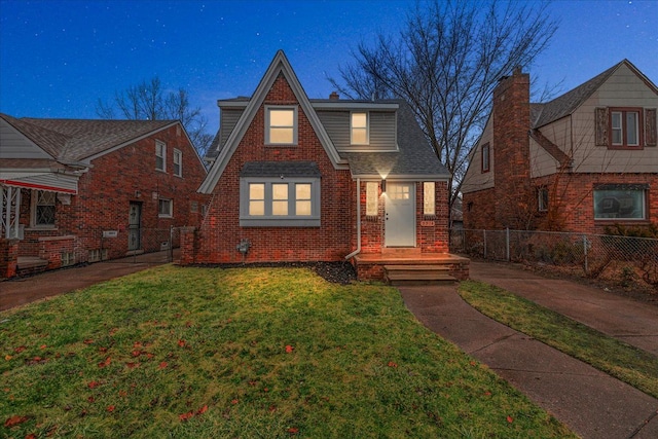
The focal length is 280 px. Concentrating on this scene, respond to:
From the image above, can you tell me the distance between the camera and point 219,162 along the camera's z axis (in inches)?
371

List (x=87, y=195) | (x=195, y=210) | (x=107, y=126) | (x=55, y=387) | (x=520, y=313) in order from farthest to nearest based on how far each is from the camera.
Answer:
(x=195, y=210), (x=107, y=126), (x=87, y=195), (x=520, y=313), (x=55, y=387)

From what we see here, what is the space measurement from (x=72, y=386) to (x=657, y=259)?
11315 millimetres

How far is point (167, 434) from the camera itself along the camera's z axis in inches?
90.4

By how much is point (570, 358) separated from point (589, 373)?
358 mm

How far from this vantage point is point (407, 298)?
20.1ft

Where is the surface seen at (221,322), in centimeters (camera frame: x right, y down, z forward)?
(-178, 170, 460)

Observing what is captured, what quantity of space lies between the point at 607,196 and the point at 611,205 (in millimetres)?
378

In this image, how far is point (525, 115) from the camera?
12.7 meters

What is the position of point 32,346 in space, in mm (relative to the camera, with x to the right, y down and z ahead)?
(-3986, 1713, 3738)

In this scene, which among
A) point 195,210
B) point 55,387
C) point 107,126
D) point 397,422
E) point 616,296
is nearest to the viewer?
point 397,422

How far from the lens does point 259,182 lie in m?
9.37

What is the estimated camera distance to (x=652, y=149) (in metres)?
11.3

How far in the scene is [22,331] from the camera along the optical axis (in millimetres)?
4199

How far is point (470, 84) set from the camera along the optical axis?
15.8 m

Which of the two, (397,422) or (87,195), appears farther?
(87,195)

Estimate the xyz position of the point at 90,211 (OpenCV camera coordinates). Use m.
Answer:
(-8.99, -0.31, 10.51)

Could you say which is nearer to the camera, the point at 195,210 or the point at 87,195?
the point at 87,195

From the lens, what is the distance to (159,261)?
411 inches

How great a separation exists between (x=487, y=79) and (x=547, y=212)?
869 cm

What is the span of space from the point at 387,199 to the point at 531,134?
868 centimetres

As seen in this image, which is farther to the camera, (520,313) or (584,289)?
(584,289)

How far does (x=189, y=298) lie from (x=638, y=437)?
6.48 m
